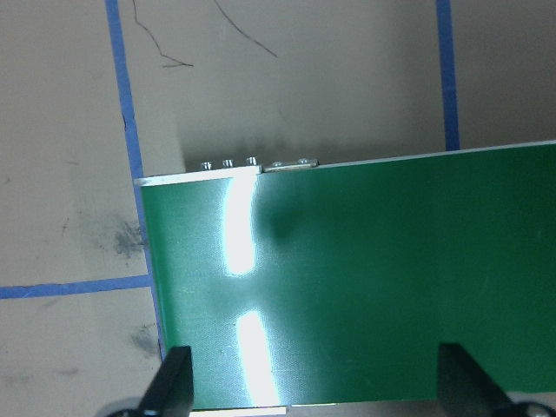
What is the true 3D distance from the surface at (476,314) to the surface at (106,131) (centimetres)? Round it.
about 29 centimetres
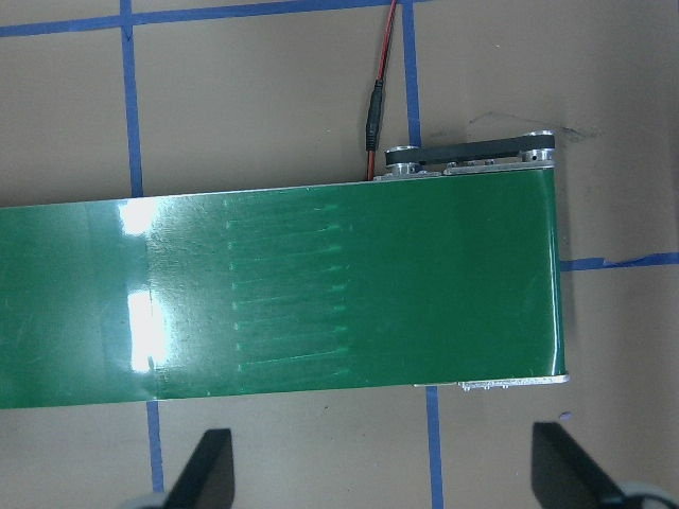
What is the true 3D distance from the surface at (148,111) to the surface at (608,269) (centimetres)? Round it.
about 42 centimetres
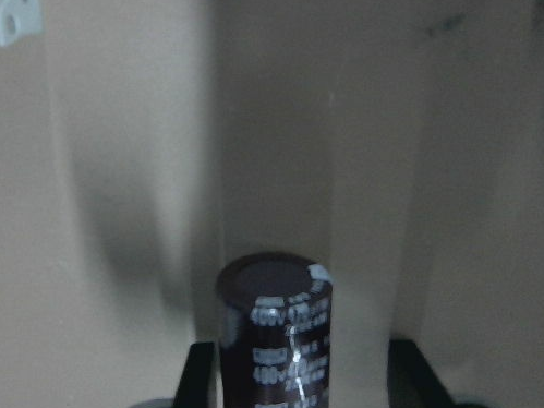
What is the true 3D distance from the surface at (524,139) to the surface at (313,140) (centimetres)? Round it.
about 5 centimetres
